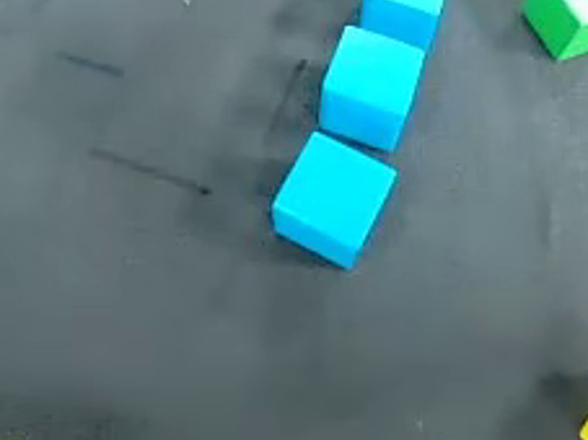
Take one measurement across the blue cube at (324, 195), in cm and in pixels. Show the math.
True size ≈ 3.0 cm
Opposite edges: (289, 177), (374, 220)
Apparent size = √((374 - 289)² + (220 - 177)²) = 95 px
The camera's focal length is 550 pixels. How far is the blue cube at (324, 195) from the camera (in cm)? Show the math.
Distance = focal length × true size / apparent size = 550 × 3.0 / 95 = 17.4 cm
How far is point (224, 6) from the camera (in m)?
0.222
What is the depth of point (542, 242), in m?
0.182
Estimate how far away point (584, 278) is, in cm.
17.7
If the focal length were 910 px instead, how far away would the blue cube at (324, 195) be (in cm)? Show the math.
Distance = focal length × true size / apparent size = 910 × 3.0 / 95 = 28.7 cm
